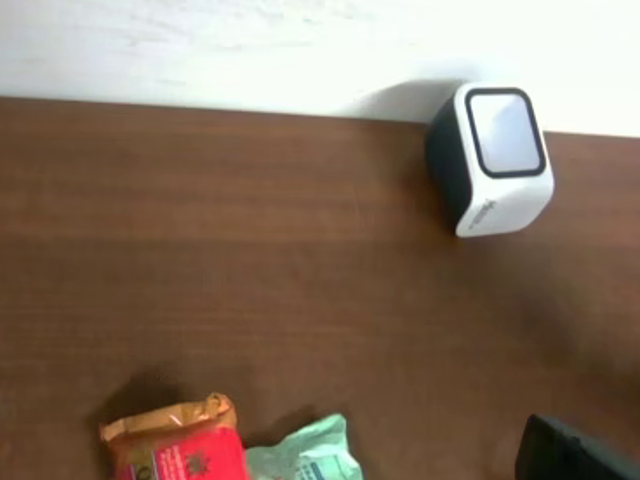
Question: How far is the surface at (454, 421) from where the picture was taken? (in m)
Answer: 0.456

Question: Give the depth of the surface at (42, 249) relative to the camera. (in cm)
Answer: 41.8

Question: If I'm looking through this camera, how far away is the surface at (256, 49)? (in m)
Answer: 0.503

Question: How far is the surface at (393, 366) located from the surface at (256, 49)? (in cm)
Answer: 29.7

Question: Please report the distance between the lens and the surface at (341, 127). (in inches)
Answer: 23.1

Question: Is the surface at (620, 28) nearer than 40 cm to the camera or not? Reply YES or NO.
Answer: NO

